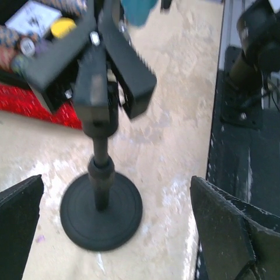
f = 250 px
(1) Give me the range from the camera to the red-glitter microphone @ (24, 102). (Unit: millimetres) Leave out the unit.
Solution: 365
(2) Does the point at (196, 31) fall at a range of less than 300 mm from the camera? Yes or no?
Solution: no
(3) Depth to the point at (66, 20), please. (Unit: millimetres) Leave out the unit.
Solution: 484
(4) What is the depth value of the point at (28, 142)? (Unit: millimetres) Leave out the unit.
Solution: 372
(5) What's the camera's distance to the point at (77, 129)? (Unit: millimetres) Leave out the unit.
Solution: 393
